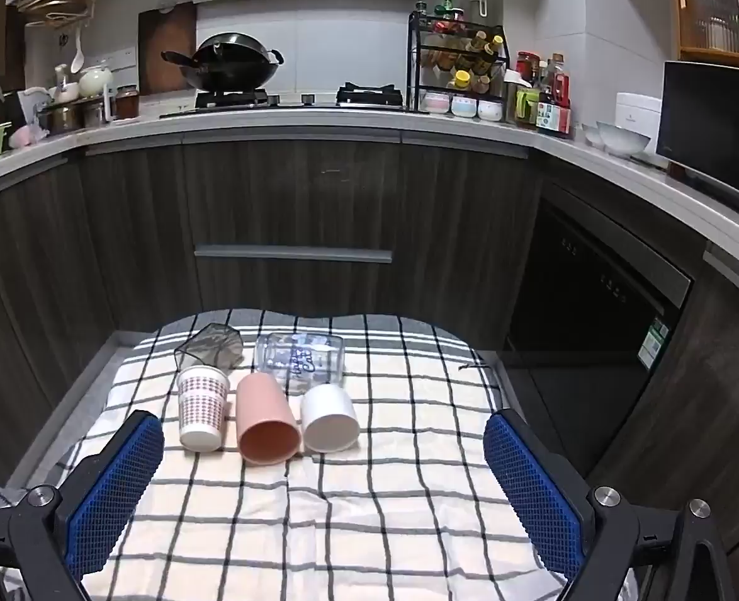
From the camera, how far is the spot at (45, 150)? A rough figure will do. Depth: 71 cm.
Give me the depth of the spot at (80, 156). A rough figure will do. Looks like 88 cm.
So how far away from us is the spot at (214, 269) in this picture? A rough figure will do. Roughly 110 cm from the viewpoint.
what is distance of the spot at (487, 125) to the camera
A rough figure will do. Maybe 90 cm.
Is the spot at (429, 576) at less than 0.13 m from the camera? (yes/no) no
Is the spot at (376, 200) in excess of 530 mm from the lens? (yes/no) yes
